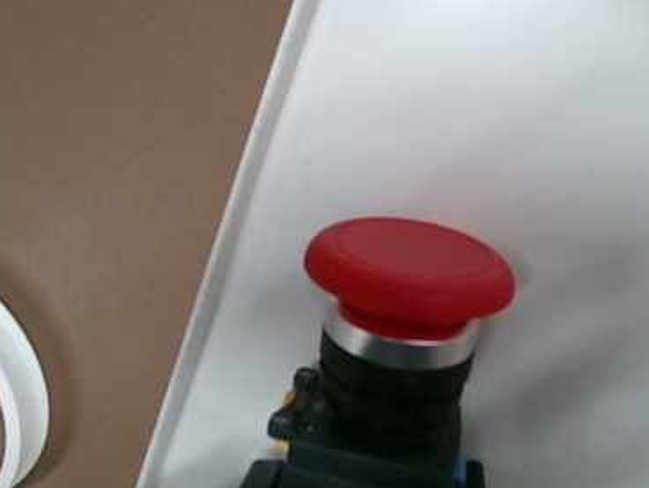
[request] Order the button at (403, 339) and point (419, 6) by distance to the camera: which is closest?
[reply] The button at (403, 339) sits closer.
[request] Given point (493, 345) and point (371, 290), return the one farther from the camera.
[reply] Point (493, 345) is farther.
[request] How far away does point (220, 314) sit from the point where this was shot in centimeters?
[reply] It's 25.4 centimetres away.
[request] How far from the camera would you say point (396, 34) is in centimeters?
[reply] About 23.9 centimetres.
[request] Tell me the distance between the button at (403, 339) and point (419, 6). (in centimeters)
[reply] 12.7 centimetres or so.
